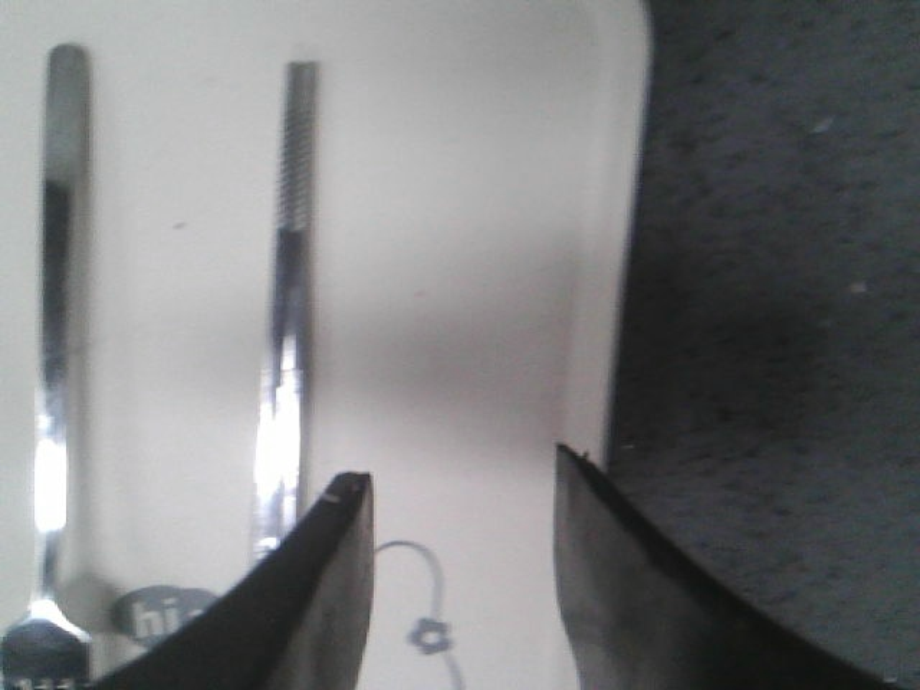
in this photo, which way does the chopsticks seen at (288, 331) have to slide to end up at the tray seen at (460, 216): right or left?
right

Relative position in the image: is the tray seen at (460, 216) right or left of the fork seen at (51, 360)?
right

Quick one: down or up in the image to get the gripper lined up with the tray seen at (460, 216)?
up

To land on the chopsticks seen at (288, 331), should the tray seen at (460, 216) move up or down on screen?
down

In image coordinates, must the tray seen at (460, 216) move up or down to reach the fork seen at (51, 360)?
down

